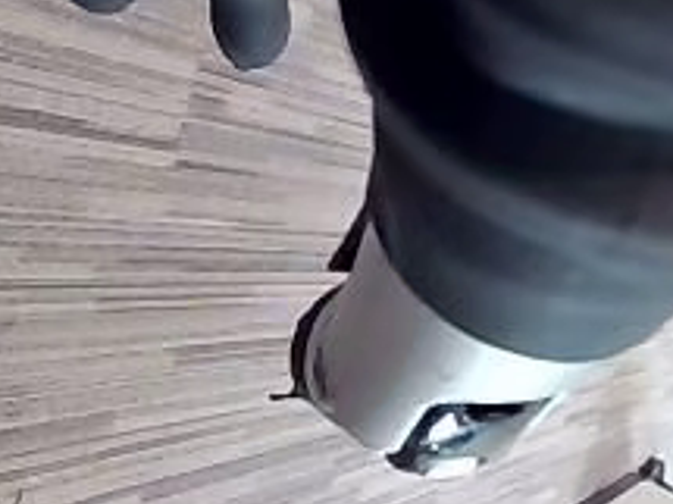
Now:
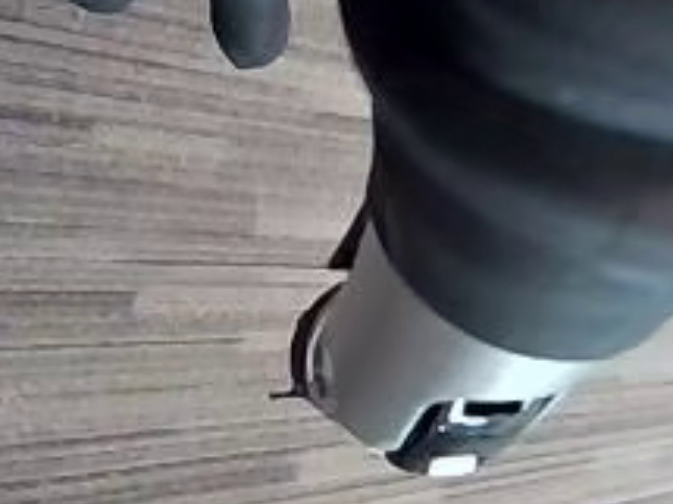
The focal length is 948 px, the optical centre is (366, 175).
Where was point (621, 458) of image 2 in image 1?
[278, 297]
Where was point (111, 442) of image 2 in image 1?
out of view
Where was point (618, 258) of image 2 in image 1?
on the gripper
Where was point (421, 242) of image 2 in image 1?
on the gripper
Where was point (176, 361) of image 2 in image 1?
out of view
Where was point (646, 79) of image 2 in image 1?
on the gripper
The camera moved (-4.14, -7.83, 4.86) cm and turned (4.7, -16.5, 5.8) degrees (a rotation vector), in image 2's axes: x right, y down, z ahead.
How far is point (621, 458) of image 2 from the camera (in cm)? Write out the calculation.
Same point in image 1: (278, 297)
Lens distortion: small
With the camera's turn undone = (278, 297) rotated by (-4.7, 16.5, -5.8) degrees = (571, 375)
Parallax in y = 375 − 458 = -83 px
Pixels from centre = 375 − 175 = 200 px
Depth = (focal length × move down − pixels from centre × move ahead) ÷ parallax = (948 × (-7.83) − 200 × 4.86) ÷ (-83) = (-7422.84 − 972) ÷ (-83) = -8394.84 ÷ (-83) = 101.1 cm
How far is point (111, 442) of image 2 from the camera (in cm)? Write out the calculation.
Same point in image 1: out of view, so can't triangulate
Depth ≈ 63.4 cm
